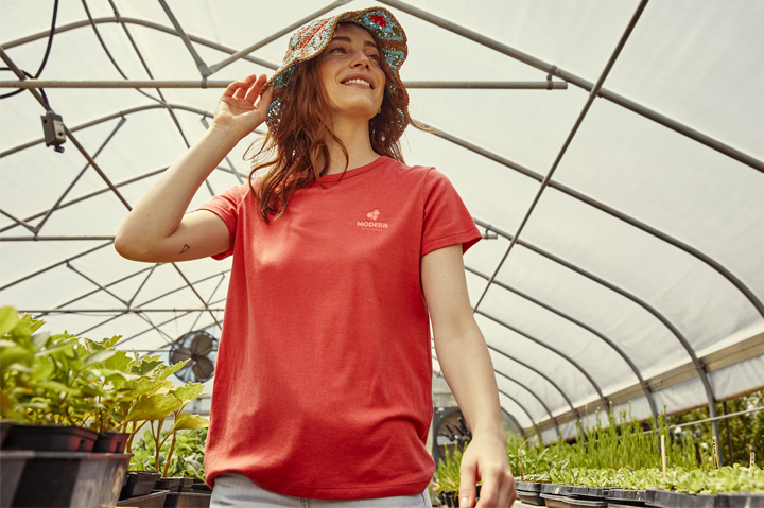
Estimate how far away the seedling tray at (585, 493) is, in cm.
297.9
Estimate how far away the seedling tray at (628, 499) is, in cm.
244.3
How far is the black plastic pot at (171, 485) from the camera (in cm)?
236.8
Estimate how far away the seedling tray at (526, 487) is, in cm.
390.8
